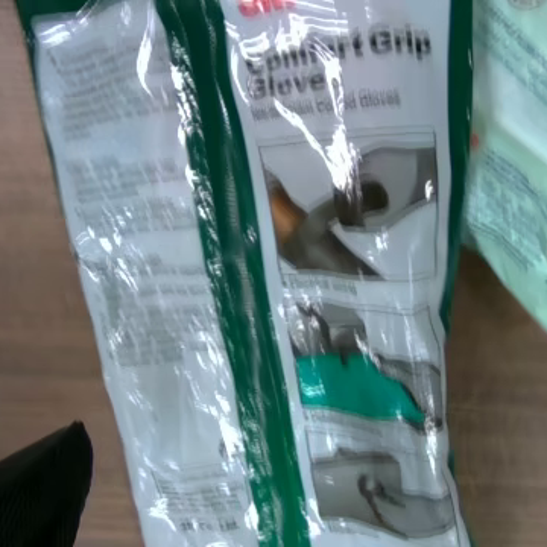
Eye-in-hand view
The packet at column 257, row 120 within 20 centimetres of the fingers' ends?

Yep

